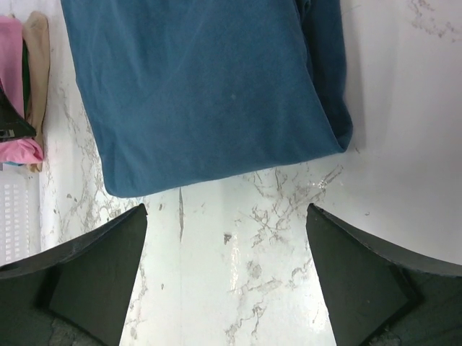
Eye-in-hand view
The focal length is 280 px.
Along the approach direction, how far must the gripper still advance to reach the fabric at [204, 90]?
71 mm.

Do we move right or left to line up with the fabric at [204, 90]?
Left.

